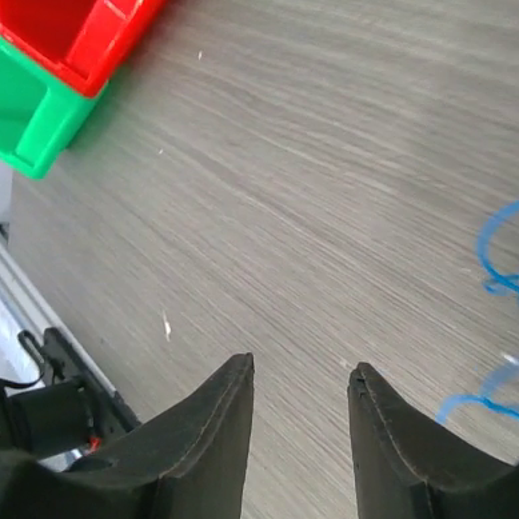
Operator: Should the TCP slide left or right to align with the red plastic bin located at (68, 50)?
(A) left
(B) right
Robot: A
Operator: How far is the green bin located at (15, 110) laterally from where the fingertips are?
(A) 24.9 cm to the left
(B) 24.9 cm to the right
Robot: A
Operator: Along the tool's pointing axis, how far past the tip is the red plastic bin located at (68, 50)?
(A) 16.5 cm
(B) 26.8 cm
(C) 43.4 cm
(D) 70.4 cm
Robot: B
